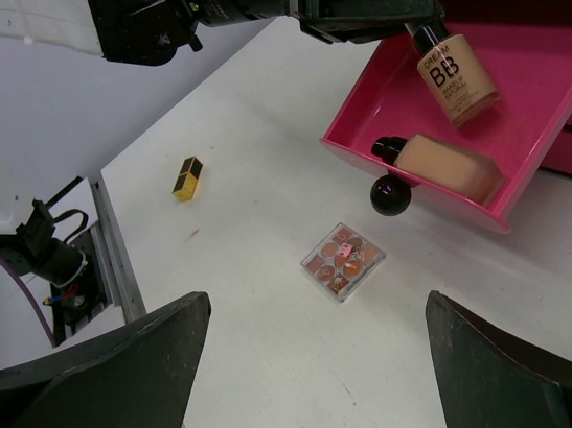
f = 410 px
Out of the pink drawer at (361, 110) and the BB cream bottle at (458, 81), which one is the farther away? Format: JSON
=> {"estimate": "pink drawer"}
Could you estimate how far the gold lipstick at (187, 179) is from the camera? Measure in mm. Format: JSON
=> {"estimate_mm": 632}
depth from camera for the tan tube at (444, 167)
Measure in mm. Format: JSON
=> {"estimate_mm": 273}
